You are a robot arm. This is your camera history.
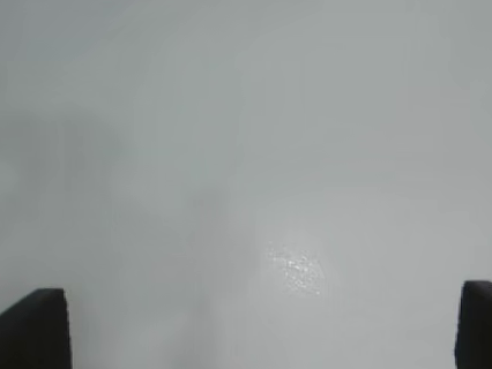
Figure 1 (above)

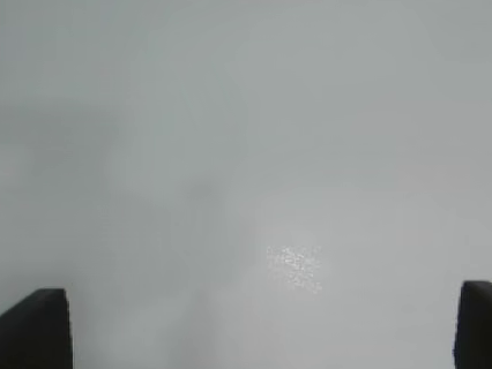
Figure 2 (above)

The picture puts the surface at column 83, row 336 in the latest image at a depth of 14 inches.
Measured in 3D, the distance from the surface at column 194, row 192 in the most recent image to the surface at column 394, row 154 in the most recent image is 6 inches.
